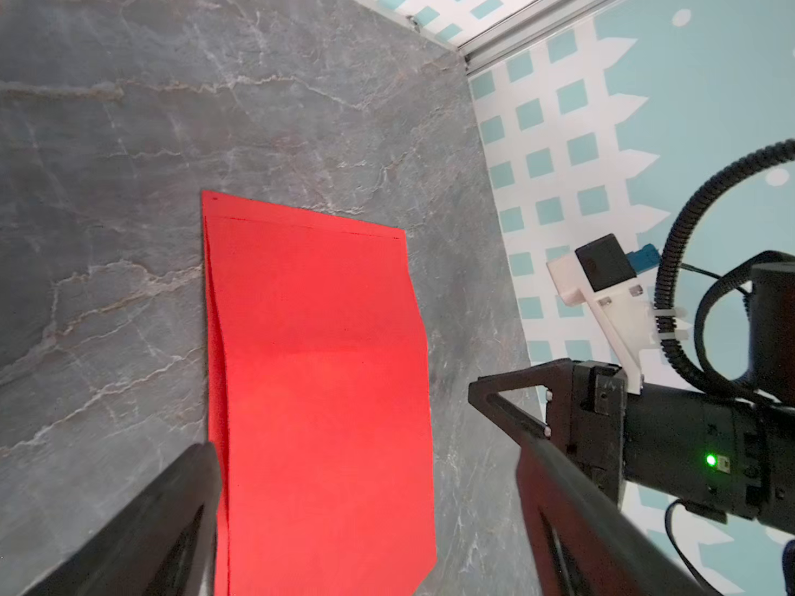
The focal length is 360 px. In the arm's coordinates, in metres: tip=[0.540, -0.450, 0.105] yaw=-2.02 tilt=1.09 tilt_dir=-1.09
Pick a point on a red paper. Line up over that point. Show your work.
Red paper: at (319, 385)
Spot straight below the gripper: (209, 441)
Offset right in the picture ~ 0.057 m
Offset up in the picture ~ 0.022 m
Picture right, in the arm's axes = (cos(yaw), sin(yaw)) = (cos(-2.02), sin(-2.02)) = (-0.434, -0.901)
Picture up, in the arm's axes = (-sin(yaw), cos(yaw)) = (0.901, -0.434)
Move = offset right * picture right + offset up * picture up = 0.057 * (-0.434, -0.901) + 0.022 * (0.901, -0.434) = (-0.005, -0.061) m
Target = tip + move = (0.540, -0.450) + (-0.005, -0.061) = (0.535, -0.511) m
Distance to move = sqrt((-0.005)**2 + (-0.061)**2) = 0.061 m
Lined up already (within 0.02 m)? 0.061 >= 0.02, so no
